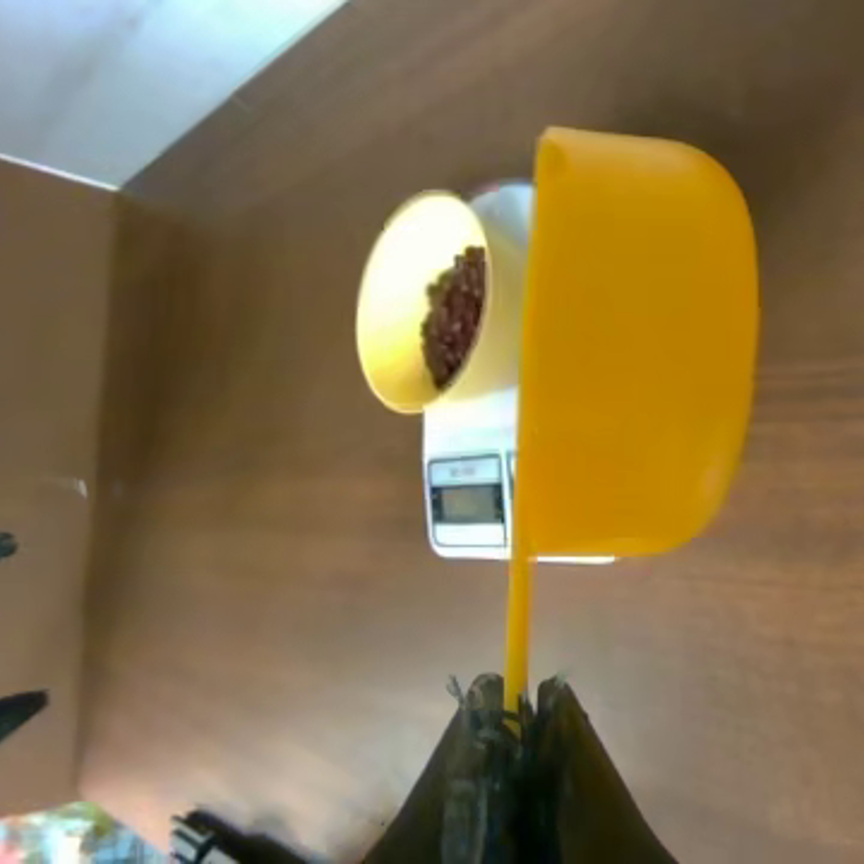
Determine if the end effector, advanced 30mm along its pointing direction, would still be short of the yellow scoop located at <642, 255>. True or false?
true
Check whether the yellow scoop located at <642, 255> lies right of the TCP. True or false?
true
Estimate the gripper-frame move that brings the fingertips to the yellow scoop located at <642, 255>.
right by 16mm, up by 47mm and forward by 41mm
